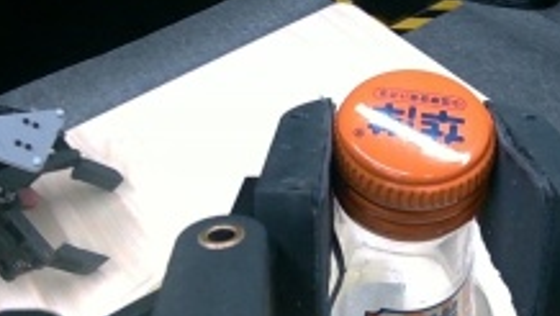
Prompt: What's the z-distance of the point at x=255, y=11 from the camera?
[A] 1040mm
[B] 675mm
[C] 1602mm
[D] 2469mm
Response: C

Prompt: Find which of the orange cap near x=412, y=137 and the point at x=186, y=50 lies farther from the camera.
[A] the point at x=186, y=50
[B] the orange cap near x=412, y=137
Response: A

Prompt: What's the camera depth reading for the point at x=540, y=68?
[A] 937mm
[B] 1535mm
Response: B

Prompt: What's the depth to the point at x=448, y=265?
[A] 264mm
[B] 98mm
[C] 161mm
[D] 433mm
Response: B

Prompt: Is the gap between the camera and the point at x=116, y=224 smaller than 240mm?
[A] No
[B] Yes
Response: A

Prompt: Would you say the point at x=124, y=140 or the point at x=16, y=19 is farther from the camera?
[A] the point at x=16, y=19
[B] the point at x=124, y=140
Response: A

